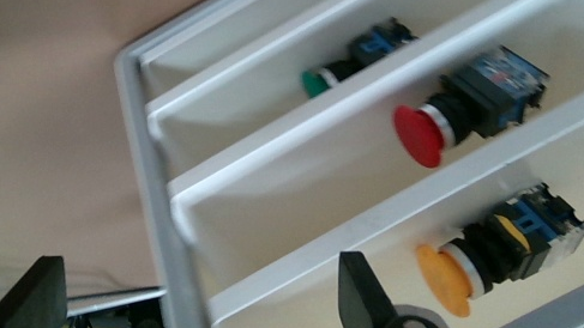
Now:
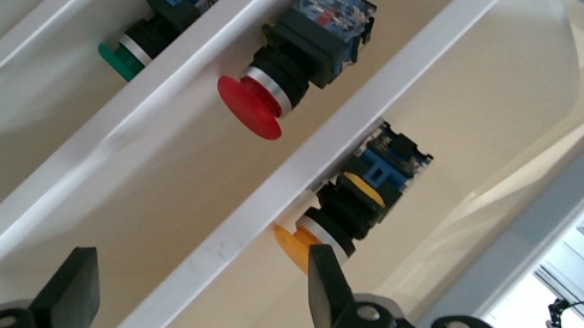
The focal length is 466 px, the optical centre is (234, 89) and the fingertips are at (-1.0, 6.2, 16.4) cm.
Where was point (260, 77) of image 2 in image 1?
[432, 112]
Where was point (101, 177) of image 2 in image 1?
[277, 166]
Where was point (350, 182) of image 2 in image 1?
[498, 222]
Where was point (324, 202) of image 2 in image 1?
[469, 236]
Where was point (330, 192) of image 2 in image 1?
[477, 229]
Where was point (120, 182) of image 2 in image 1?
[290, 177]
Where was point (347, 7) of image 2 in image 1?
[520, 72]
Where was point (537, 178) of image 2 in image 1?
out of view
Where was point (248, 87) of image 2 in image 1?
[420, 118]
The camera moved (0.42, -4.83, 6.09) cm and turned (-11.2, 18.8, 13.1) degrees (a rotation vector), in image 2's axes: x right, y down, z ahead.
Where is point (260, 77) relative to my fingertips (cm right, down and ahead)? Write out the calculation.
Match in image 1: (432, 112)
Lens distortion: small
With the camera's turn undone = (432, 112) rotated by (11.2, -18.8, -13.1) degrees = (261, -4)
Shift in y = -4 − 77 = -81 px
Pixels from centre = -4 − 89 = -93 px
Depth = (focal length × move down − pixels from centre × move ahead) ÷ shift = (466 × (-4.83) − (-93) × 6.09) ÷ (-81) = (-2250.78 − (-566.37)) ÷ (-81) = -1684.41 ÷ (-81) = 20.8 cm
Right of the camera = (x − centre x) × depth ÷ focal length = (260 − 234) × 20.8 ÷ 466 = 1.2 cm
Down from the camera = (y − centre y) × depth ÷ focal length = (77 − 89) × 20.8 ÷ 466 = -0.5 cm
Offset = (right, down, depth) − fingertips = (1.2, -0.5, 20.8) − (-1.0, 6.2, 16.4) = (2.2, -6.7, 4.4) cm
Would closing now pinch that exact spot? no
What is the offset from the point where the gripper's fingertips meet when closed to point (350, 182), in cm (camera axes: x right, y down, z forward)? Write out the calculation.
Match in image 1: (498, 222)
Lens distortion: small
With the camera's turn undone = (498, 222) rotated by (11.2, -18.8, -13.1) degrees = (329, 80)
Shift in y = 80 − 182 = -102 px
Pixels from centre = 80 − 89 = -9 px
Depth = (focal length × move down − pixels from centre × move ahead) ÷ shift = (466 × (-4.83) − (-9) × 6.09) ÷ (-102) = (-2250.78 − (-54.81)) ÷ (-102) = -2195.97 ÷ (-102) = 21.5 cm
Right of the camera = (x − centre x) × depth ÷ focal length = (350 − 234) × 21.5 ÷ 466 = 5.4 cm
Down from the camera = (y − centre y) × depth ÷ focal length = (182 − 89) × 21.5 ÷ 466 = 4.3 cm
Offset = (right, down, depth) − fingertips = (5.4, 4.3, 21.5) − (-1.0, 6.2, 16.4) = (6.4, -1.9, 5.1) cm
Would closing now pinch that exact spot? no
